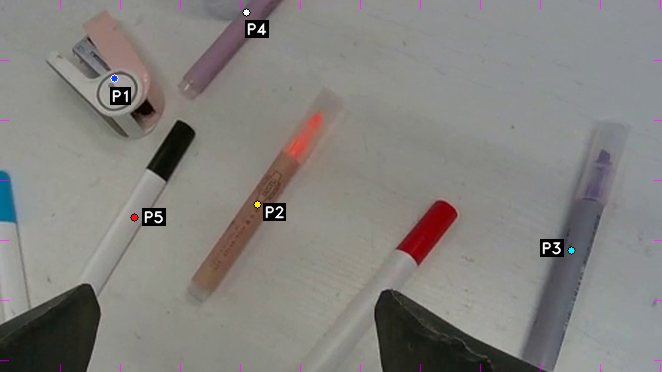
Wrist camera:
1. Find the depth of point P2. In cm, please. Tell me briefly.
Maybe 25.0 cm.
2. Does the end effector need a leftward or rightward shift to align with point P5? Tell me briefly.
Left!
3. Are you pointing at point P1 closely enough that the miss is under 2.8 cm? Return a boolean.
false
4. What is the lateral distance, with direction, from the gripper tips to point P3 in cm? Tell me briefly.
Roughly 14.2 cm right.
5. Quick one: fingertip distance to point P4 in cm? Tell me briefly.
18.7 cm.
